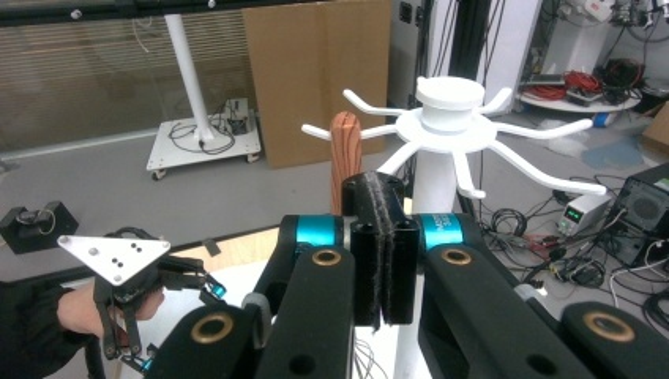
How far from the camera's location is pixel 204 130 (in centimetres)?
219.8

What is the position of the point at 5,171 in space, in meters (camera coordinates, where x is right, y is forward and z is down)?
(-2.111, 2.186, -0.112)

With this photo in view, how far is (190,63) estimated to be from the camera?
1.932 meters

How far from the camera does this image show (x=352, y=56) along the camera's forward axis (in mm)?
1801

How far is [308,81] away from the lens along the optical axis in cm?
181.8

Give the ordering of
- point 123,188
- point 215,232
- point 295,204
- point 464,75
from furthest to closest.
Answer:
point 123,188 > point 295,204 > point 215,232 > point 464,75

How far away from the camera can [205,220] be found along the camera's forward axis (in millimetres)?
1721

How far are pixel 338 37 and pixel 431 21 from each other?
0.546m

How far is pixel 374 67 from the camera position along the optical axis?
6.132 feet

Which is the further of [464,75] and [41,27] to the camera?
[41,27]

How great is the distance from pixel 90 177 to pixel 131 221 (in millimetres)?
624

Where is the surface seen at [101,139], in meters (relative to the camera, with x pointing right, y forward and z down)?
(-1.669, 2.439, -0.351)

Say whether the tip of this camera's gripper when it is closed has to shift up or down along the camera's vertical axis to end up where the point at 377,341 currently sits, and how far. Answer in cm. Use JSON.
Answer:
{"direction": "down", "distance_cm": 21.7}

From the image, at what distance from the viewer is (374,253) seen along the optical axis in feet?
0.279

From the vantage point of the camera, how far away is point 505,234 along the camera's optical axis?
149.0 cm

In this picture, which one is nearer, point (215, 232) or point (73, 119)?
point (215, 232)

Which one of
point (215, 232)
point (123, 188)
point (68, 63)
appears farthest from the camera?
point (68, 63)

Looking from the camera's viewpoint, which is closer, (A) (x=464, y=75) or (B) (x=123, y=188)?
(A) (x=464, y=75)

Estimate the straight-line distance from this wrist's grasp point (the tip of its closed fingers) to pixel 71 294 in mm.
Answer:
450

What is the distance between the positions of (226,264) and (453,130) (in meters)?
0.603

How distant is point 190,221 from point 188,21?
4.225 feet

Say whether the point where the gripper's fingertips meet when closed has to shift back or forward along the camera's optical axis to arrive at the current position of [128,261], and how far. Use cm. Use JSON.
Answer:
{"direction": "forward", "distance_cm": 23.1}

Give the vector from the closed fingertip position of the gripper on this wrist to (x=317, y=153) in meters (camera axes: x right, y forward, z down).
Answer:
(-0.111, 1.973, -0.217)

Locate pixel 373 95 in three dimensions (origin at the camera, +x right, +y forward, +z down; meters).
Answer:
(0.219, 1.964, -0.533)

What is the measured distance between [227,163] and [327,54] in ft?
2.977

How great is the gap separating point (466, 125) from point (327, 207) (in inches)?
64.57

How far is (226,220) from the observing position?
1715 mm
